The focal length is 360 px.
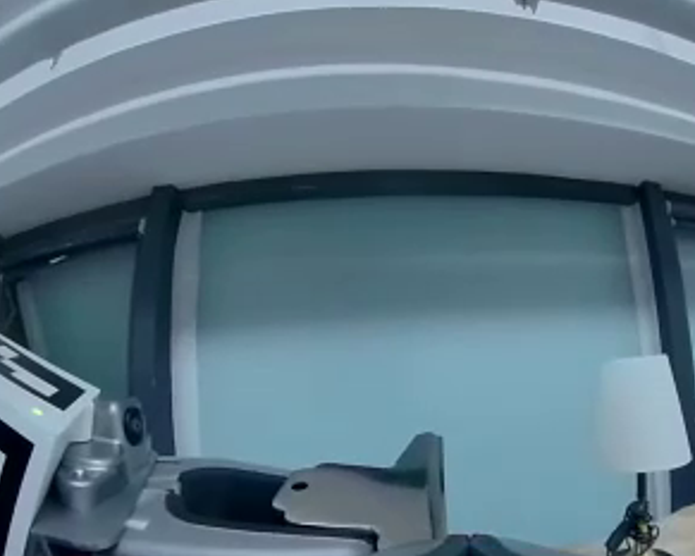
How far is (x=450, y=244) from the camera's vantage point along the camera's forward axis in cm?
111.8

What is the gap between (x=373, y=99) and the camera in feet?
3.002

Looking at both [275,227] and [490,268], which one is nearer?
[490,268]

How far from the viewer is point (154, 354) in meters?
1.068

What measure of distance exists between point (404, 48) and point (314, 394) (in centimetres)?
99.2

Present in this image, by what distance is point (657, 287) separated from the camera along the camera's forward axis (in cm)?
92.8

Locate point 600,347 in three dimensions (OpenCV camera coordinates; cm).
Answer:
(80.1, 19.8, 94.7)

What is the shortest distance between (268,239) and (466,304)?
654 millimetres

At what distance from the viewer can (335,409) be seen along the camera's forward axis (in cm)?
101.7

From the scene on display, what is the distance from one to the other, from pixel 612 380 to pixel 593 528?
0.807 metres

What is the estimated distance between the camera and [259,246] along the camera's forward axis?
3.953 ft

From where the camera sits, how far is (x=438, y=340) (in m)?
1.032

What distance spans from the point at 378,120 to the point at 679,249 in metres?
1.166

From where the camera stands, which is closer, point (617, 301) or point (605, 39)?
point (605, 39)

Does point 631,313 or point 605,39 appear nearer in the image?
point 605,39

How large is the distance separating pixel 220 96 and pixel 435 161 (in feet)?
2.066

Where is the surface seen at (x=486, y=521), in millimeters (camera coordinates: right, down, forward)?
(371, 714, 844)

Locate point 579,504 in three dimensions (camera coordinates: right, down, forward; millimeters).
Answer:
(685, 696, 804)

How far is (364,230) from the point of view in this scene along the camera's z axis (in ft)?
3.840

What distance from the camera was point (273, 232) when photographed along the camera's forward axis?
1212 mm

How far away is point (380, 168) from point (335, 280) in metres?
0.378
